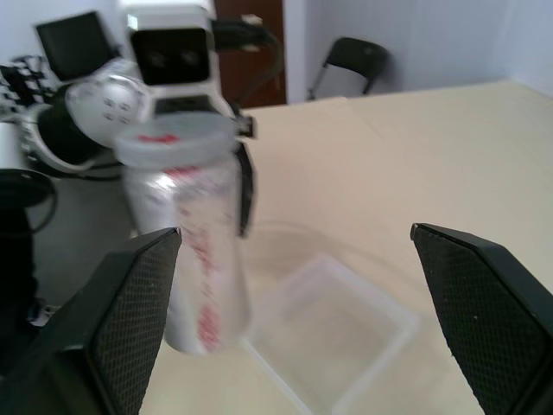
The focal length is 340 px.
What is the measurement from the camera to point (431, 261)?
0.303 feet

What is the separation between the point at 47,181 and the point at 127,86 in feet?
0.420

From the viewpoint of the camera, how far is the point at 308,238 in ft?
1.230

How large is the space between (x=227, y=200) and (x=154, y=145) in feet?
0.122

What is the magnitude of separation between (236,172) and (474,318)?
0.105 metres

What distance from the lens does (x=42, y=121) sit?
0.894ft

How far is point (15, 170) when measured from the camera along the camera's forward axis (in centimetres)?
28.5

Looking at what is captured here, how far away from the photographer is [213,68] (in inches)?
7.37

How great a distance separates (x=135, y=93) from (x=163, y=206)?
16.7 centimetres

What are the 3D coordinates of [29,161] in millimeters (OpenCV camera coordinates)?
(-210, -41, 291)

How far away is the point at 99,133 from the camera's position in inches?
10.94

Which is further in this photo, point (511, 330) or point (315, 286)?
point (315, 286)

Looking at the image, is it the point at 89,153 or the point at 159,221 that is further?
the point at 89,153

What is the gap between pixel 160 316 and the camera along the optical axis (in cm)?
8.3

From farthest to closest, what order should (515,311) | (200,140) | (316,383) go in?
(316,383) → (200,140) → (515,311)

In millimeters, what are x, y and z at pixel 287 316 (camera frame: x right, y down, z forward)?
(13, 96, 306)

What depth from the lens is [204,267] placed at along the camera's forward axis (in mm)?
149

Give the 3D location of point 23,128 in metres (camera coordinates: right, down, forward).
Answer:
(-0.206, -0.066, 0.277)

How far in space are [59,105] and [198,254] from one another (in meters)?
0.211

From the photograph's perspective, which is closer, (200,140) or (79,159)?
(200,140)

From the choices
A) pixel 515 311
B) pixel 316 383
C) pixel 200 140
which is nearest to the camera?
pixel 515 311

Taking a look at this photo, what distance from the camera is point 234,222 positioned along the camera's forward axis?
0.156 meters
